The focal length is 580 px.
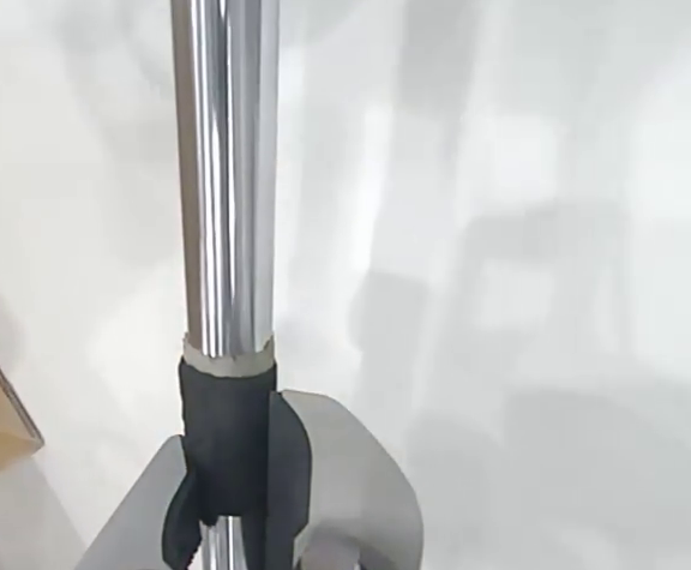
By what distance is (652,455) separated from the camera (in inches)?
5.46

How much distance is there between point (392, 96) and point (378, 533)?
0.102m

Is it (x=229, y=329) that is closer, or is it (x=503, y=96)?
(x=229, y=329)

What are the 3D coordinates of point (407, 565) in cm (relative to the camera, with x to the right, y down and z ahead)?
(1.0, 4.4, 8.6)

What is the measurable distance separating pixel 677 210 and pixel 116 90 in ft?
0.498

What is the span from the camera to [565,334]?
14.3 cm

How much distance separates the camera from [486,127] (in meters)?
0.142

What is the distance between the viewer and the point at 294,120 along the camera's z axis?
6.33 inches

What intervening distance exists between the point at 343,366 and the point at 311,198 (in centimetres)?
4.8

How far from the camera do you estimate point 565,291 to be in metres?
0.141

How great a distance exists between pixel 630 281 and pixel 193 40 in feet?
0.333

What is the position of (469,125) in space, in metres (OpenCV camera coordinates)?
(0.027, -0.034, 0.143)

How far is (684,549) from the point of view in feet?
0.456

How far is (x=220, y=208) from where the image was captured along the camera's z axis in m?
0.091

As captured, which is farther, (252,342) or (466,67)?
(466,67)

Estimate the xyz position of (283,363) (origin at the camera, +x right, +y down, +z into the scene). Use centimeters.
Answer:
(-2.0, 2.6, 18.0)

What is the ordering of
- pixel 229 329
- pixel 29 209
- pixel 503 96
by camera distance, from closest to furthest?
pixel 229 329 → pixel 503 96 → pixel 29 209

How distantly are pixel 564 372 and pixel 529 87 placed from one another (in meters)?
0.064

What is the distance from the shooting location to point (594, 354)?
5.54 inches

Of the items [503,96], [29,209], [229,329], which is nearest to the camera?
[229,329]

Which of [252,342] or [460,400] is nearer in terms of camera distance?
[252,342]

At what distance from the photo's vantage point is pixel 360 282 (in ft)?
0.535
